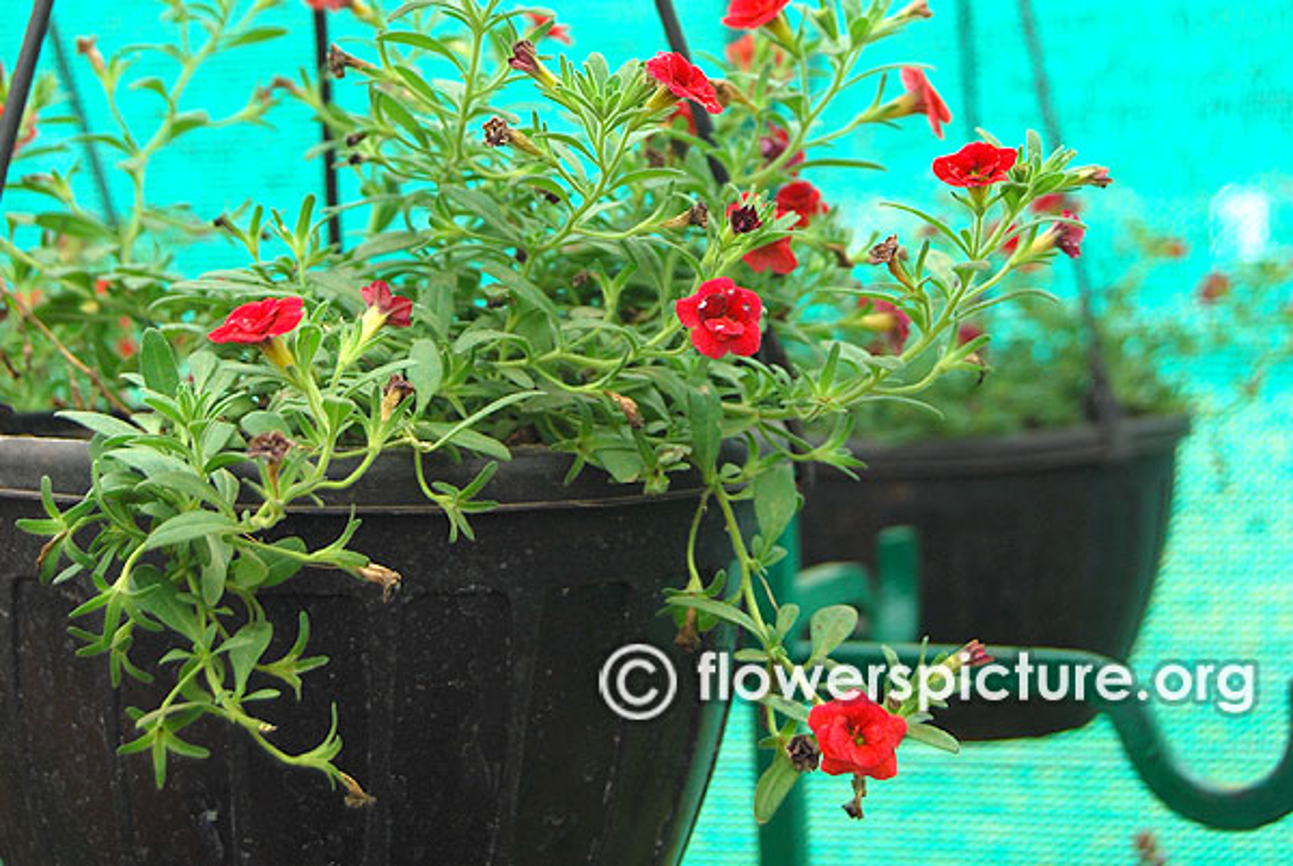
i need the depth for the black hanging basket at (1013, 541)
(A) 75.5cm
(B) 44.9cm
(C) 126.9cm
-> (C) 126.9cm
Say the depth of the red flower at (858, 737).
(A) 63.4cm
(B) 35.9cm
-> (A) 63.4cm
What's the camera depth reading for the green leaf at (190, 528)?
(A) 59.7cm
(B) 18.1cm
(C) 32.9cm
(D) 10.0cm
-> (A) 59.7cm
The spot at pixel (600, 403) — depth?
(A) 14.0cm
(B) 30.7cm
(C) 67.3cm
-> (C) 67.3cm
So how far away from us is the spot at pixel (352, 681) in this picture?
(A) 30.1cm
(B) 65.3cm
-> (B) 65.3cm
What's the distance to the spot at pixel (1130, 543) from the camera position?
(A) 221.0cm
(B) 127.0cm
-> (B) 127.0cm
